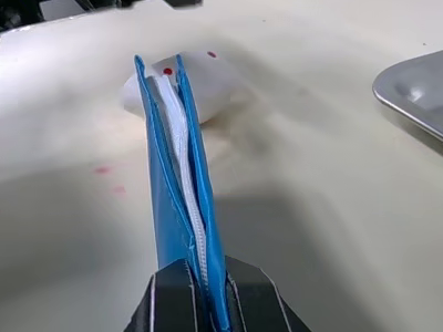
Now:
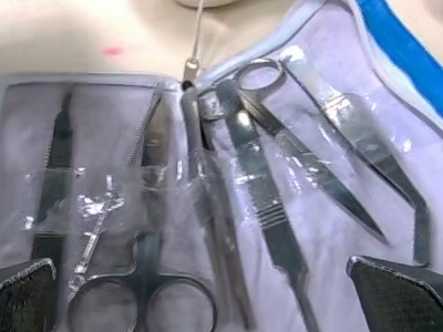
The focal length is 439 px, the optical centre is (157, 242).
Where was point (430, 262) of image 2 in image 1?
out of view
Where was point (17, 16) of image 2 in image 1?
[32, 145]
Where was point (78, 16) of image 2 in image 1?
[79, 142]
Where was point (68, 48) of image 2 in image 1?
[65, 170]
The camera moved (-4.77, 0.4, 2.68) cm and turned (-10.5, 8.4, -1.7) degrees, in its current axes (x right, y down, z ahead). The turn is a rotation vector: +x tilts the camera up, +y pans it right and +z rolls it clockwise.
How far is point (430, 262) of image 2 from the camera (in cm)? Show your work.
In image 1: out of view, so can't triangulate
Depth ≈ 12.4 cm
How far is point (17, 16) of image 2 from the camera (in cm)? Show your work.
In image 1: (32, 145)
Lens distortion: small
With the camera's turn undone = (32, 145) rotated by (10.5, -8.4, 1.7) degrees = (-47, 42)
Shift in x = -47 - 17 = -64 px
Pixels from centre = -47 - 157 = -204 px
Depth = (focal length * move right - pixels from centre * move ahead) / shift = (439 * (-4.77) - (-204) * 2.68) / (-64) = (-2094.03 - (-546.72)) / (-64) = -1547.31 / (-64) = 24.2 cm
